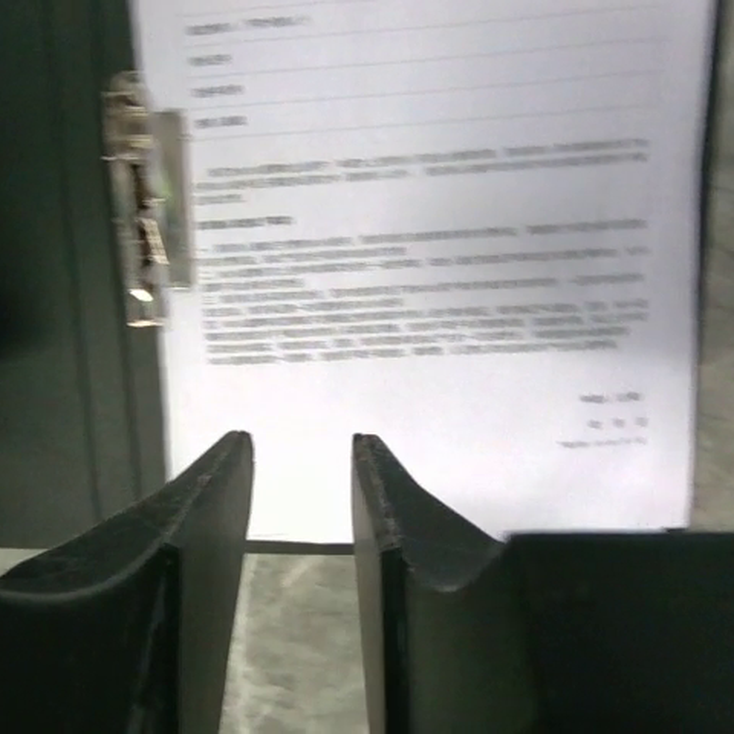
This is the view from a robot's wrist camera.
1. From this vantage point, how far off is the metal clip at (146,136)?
~0.26 metres
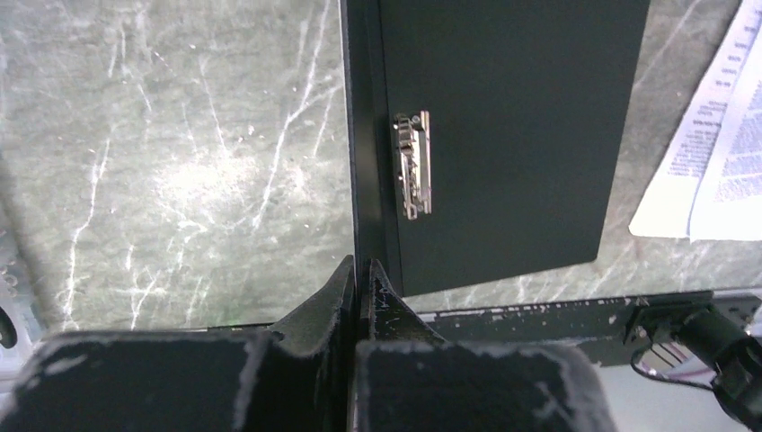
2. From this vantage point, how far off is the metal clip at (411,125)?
~0.34 metres
